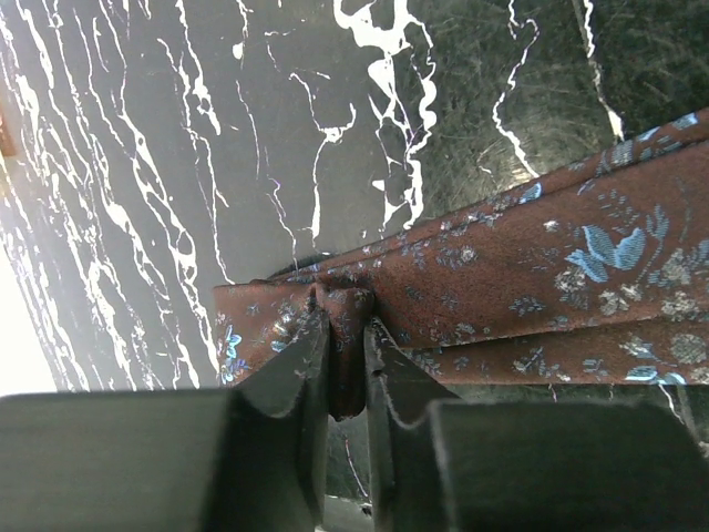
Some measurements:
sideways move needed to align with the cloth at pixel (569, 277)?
5.1 cm to the right.
